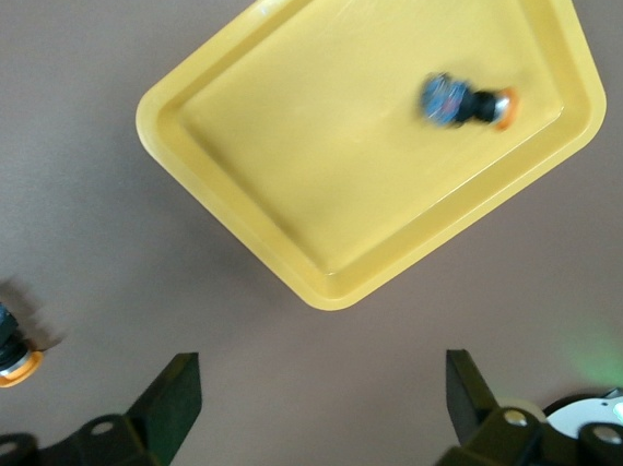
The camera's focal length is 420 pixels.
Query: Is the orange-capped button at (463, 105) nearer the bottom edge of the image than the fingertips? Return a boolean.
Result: false
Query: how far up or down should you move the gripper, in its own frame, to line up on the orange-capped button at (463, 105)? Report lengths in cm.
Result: up by 12.2 cm
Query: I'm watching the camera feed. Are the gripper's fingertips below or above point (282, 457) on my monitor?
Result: above
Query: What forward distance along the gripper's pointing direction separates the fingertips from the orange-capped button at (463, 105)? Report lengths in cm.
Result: roughly 21.3 cm
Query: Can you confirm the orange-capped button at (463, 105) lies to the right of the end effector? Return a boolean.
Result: true
